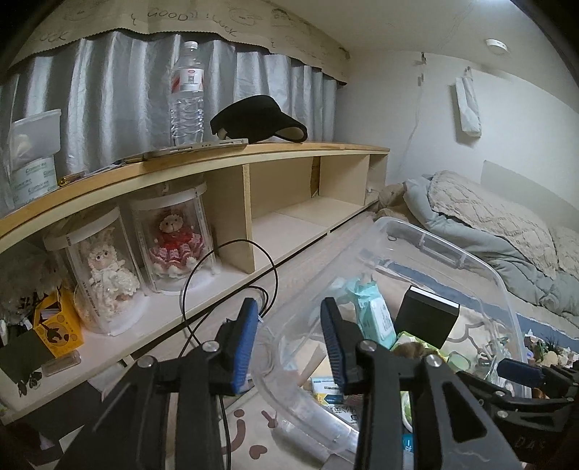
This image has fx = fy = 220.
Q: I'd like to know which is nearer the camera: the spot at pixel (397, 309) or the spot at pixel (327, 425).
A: The spot at pixel (327, 425)
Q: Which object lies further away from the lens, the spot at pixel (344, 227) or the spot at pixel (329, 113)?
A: The spot at pixel (329, 113)
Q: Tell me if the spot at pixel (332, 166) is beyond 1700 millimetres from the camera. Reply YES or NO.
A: NO
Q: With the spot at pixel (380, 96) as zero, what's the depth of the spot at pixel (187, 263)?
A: Approximately -527 millimetres
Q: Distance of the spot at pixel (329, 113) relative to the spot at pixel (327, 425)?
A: Approximately 1287 millimetres
